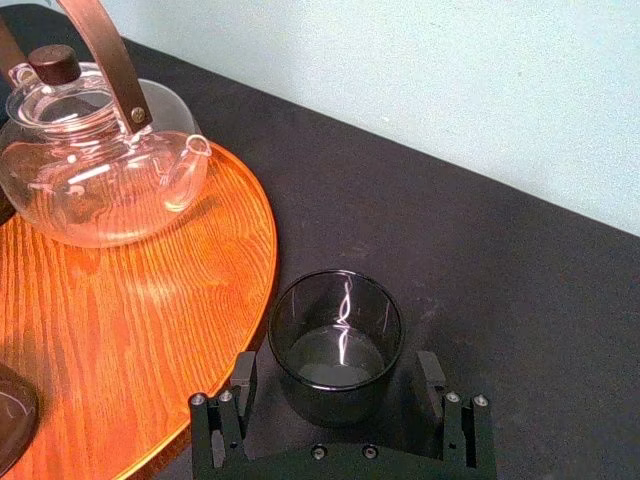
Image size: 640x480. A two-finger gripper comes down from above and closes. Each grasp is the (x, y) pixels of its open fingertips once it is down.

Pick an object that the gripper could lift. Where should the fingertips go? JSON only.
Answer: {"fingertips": [[253, 348], [418, 352]]}

